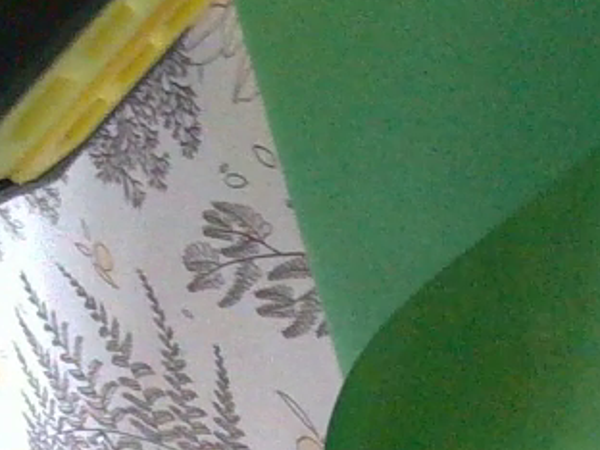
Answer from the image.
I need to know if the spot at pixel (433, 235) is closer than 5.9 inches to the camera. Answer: yes
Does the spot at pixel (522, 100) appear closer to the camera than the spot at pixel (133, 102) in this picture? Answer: yes
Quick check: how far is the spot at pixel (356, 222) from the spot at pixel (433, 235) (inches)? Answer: 0.6 inches
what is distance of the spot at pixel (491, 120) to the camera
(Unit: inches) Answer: 3.6 inches
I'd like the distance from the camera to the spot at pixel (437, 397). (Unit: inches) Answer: 3.9 inches
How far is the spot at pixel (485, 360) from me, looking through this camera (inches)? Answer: 3.8 inches
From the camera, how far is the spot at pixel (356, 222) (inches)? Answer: 4.5 inches
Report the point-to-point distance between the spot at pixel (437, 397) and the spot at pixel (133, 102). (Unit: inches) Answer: 3.4 inches
